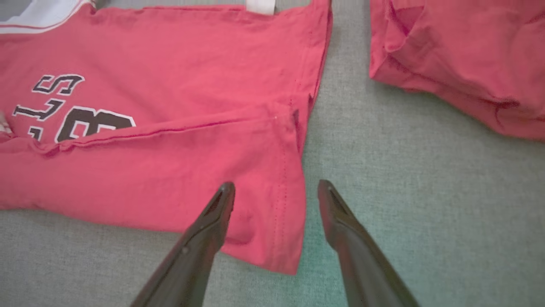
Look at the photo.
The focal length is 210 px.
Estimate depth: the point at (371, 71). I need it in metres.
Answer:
0.152 metres from the camera.
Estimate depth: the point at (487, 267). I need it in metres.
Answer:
0.120 metres from the camera.
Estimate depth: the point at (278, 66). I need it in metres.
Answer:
0.175 metres from the camera.
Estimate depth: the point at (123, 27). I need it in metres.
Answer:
0.217 metres from the camera.
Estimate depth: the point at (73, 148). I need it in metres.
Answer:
0.170 metres from the camera.
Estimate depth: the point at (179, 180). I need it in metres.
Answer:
0.148 metres from the camera.
